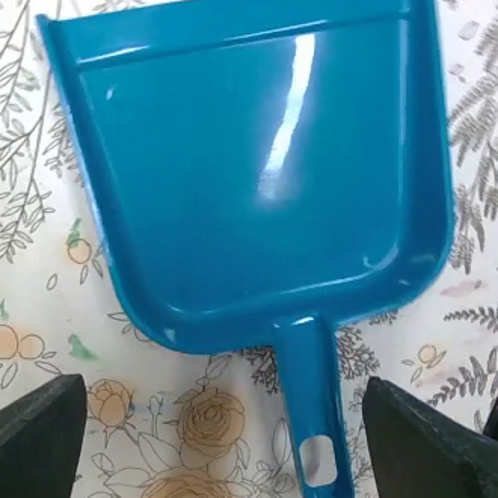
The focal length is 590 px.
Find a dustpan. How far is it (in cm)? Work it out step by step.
Location: (260, 130)
Opposite edges: (113, 279), (451, 226)
Apparent span = sqrt((451 - 113)**2 + (279 - 226)**2) = 342 px
Physical span ~ 11.5 cm
Distance from the camera = focal length * physical span / apparent span = 590 * 11.5 / 342 = 19.8 cm
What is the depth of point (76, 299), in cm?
21.0
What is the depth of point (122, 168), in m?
0.20
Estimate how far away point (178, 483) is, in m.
0.23
